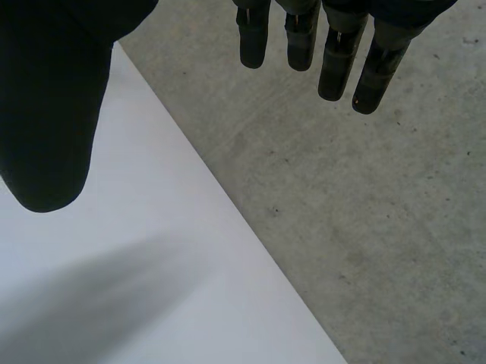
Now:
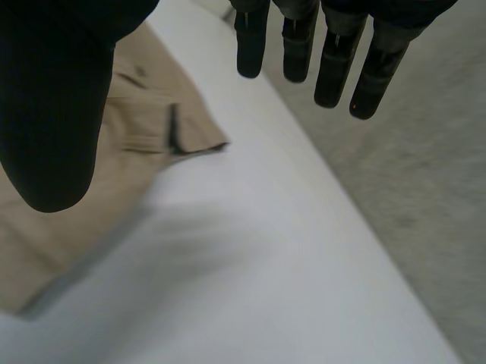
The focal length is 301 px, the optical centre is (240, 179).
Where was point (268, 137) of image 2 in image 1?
[138, 140]
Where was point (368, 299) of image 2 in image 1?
[237, 288]
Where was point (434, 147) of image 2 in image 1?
[292, 145]
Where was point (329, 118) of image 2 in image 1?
[204, 118]
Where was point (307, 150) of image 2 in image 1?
[184, 150]
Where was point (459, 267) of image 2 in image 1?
[315, 246]
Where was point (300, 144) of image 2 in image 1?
[176, 145]
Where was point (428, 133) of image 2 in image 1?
[287, 132]
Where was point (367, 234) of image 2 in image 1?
[242, 227]
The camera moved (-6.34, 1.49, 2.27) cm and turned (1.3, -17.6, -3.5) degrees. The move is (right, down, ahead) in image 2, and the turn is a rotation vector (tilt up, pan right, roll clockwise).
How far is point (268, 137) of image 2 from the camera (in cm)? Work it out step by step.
Same point in image 1: (138, 140)
Lens distortion: small
Corrected for the turn = (138, 140) rotated by (-1.3, 17.6, 3.5) degrees = (236, 146)
Disparity in x = 236 − 268 = -32 px
Pixels from centre = 236 − 240 = -4 px
Depth = (focal length × move right − pixels from centre × move ahead) ÷ disparity = (301 × (-6.34) − (-4) × 2.27) ÷ (-32) = (-1908.34 − (-9.08)) ÷ (-32) = -1899.26 ÷ (-32) = 59.4 cm
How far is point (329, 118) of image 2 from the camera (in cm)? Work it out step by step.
Same point in image 1: (204, 118)
Lens distortion: small
Corrected for the turn = (204, 118) rotated by (-1.3, 17.6, 3.5) degrees = (301, 125)
Disparity in x = 301 − 329 = -28 px
Pixels from centre = 301 − 240 = 61 px
Depth = (focal length × move right − pixels from centre × move ahead) ÷ disparity = (301 × (-6.34) − 61 × 2.27) ÷ (-28) = (-1908.34 − 138.47) ÷ (-28) = -2046.81 ÷ (-28) = 73.1 cm
